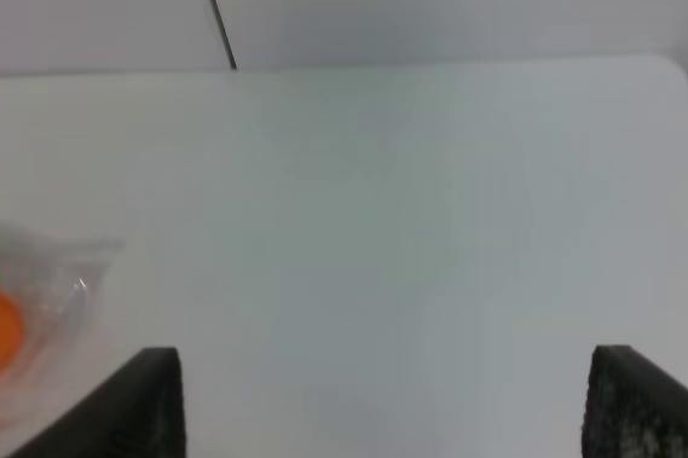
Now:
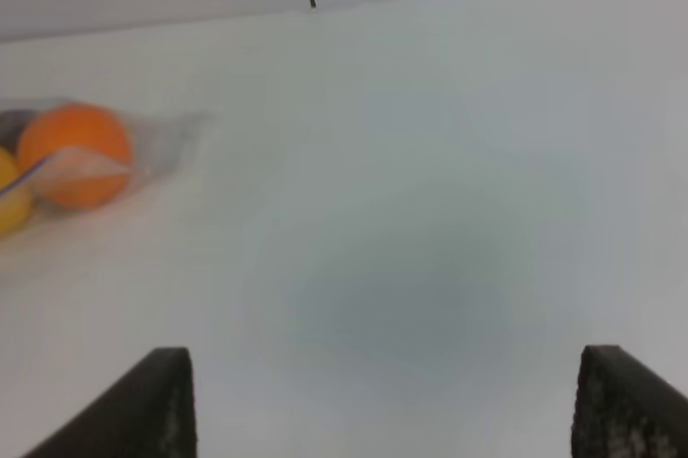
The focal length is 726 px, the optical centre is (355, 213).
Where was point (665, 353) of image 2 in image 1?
out of view
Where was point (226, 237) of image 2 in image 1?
hidden
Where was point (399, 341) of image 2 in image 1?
out of view
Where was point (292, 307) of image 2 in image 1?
out of view
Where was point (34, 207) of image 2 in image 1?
out of view
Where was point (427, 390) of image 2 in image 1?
out of view
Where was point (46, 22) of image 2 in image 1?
out of view
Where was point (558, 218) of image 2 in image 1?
out of view
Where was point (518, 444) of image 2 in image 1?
out of view
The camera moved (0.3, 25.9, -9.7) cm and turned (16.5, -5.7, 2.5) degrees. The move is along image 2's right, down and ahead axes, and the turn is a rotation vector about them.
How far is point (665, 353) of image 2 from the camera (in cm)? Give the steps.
Match in image 1: out of view, so can't triangulate
Estimated depth ≈ 38.9 cm
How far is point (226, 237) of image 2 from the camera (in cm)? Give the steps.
Match in image 1: hidden, so can't triangulate
Estimated depth ≈ 49.6 cm
